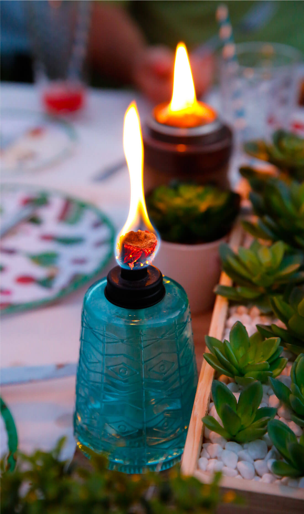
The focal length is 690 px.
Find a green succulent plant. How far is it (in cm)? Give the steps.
Position in the image: (192, 212)
Edge pixels: (148, 210), (238, 213)
Span in the image = √((238 − 148)² + (213 − 210)²) = 90 px
Actual span ≈ 8.8 cm
Depth = focal length × actual span ÷ span in the image = 690 × 8.8 ÷ 90 = 67.5 cm
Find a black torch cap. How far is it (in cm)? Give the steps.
Position in the image: (134, 287)
Edge pixels: (104, 288), (164, 287)
Span in the image = √((164 − 104)² + (288 − 287)²) = 60 px
Actual span ≈ 4.4 cm
Depth = focal length × actual span ÷ span in the image = 690 × 4.4 ÷ 60 = 50.6 cm
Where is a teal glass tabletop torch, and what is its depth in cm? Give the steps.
Position in the image: (135, 347)
Edge pixels: (135, 106), (135, 470)
Span in the image = 470 − 106 = 364 px
Actual span ≈ 27.8 cm
Depth = focal length × actual span ÷ span in the image = 690 × 27.8 ÷ 364 = 52.7 cm
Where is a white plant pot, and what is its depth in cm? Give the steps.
Position in the image: (192, 270)
Edge pixels: (172, 242), (213, 301)
Span in the image = √((213 − 172)² + (301 − 242)²) = 72 px
Actual span ≈ 7.0 cm
Depth = focal length × actual span ÷ span in the image = 690 × 7.0 ÷ 72 = 67.1 cm
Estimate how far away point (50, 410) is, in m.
0.596
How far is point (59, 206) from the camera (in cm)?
84.7
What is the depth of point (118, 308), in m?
0.516
